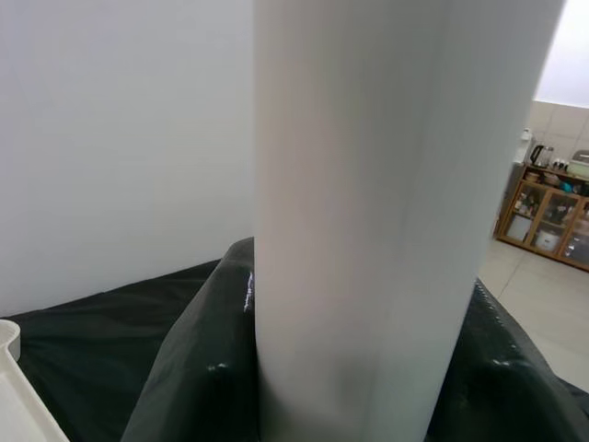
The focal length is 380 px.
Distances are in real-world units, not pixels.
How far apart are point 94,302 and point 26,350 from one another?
0.389ft

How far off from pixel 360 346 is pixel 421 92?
3.6cm

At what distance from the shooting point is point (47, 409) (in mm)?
351

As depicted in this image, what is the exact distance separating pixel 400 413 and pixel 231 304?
1.27 inches

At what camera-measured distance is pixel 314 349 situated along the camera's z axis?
2.14 inches

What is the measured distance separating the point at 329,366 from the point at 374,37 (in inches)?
1.80

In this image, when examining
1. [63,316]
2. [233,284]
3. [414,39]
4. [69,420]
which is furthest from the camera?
[63,316]

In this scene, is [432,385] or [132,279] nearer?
[432,385]

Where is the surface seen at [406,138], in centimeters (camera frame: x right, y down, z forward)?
(1.4, -1.1, 4.9)

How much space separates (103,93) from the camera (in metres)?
0.452

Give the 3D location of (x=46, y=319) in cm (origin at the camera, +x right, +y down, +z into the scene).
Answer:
(-34.6, 13.4, 49.8)

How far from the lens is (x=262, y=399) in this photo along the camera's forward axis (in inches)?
2.42

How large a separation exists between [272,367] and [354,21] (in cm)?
5.1

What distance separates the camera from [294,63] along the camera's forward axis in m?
0.051

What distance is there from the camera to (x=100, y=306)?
0.546 metres

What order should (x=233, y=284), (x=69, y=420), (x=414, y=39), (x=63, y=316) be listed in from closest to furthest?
1. (x=414, y=39)
2. (x=233, y=284)
3. (x=69, y=420)
4. (x=63, y=316)

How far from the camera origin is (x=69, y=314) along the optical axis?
0.516m

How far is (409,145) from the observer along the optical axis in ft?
0.162

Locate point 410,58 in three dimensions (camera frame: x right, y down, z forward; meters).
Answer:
(0.014, -0.020, 0.045)

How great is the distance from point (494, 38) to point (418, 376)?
48 mm

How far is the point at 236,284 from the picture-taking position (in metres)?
0.067

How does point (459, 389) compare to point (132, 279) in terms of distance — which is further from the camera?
point (132, 279)
